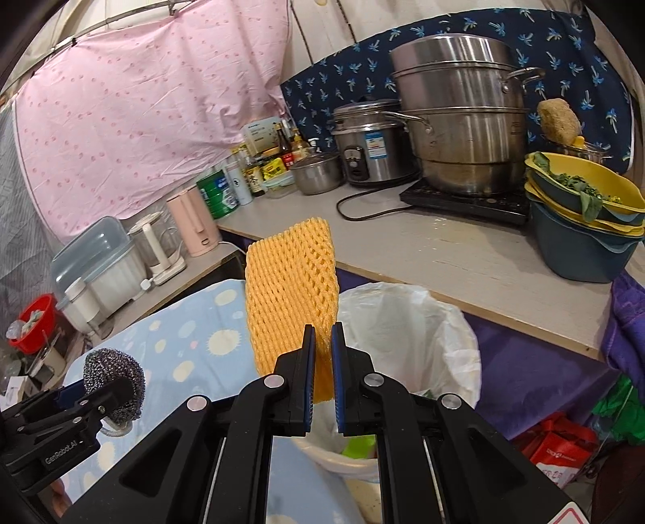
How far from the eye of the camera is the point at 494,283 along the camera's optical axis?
28.5 cm

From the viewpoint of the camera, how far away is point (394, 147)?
61.6 centimetres

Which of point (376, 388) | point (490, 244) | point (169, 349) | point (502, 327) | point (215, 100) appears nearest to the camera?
point (376, 388)

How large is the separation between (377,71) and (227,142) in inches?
28.98

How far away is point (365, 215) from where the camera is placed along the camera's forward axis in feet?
1.858

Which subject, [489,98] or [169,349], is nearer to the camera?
[489,98]

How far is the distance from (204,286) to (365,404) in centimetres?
77.7

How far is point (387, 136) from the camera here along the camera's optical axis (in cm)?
59.5

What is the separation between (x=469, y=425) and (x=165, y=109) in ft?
3.927

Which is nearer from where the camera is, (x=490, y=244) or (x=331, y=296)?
(x=331, y=296)

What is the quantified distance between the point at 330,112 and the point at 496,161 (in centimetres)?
85.4

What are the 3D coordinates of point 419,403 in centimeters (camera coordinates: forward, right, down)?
(7.1, 3.2, 4.4)

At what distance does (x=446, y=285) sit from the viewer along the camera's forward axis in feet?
1.028

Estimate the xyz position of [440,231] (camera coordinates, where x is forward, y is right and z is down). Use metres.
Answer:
(0.424, 0.214, -0.072)

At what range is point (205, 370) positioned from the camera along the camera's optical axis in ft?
1.129

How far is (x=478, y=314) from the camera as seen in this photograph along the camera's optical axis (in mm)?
269

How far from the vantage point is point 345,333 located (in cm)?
38.4

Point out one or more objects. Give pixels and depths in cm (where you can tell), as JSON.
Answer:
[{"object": "orange foam fruit net", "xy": [292, 290]}, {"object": "steamer pot", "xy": [464, 120], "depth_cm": 31.5}, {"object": "white liner", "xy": [407, 323], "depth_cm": 34.8}, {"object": "counter", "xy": [444, 257], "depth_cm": 36.2}, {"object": "rice cooker", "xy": [371, 140], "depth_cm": 60.6}]
